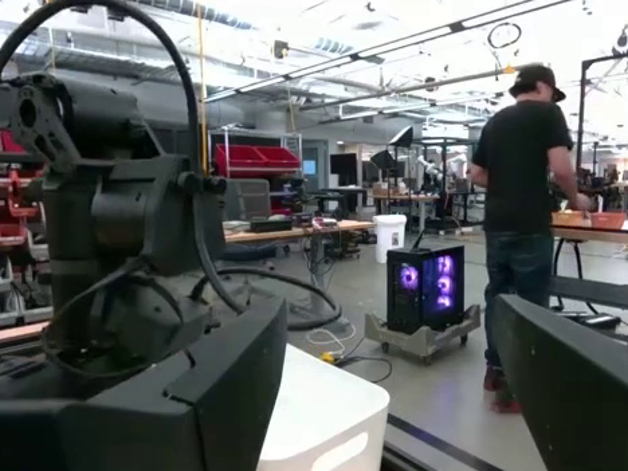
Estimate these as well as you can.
Would you say the spot at pixel x=39, y=105 lies more than 0.5 metres from where the camera is?
[A] No [B] Yes
Answer: [A] No
Give the depth of the spot at pixel x=557, y=416 relative to the camera.
[A] 0.12 metres [B] 0.08 metres [C] 0.05 metres
Answer: [B] 0.08 metres
distance from camera to the spot at pixel x=293, y=31?
[A] 2.46 metres [B] 4.12 metres
Answer: [B] 4.12 metres
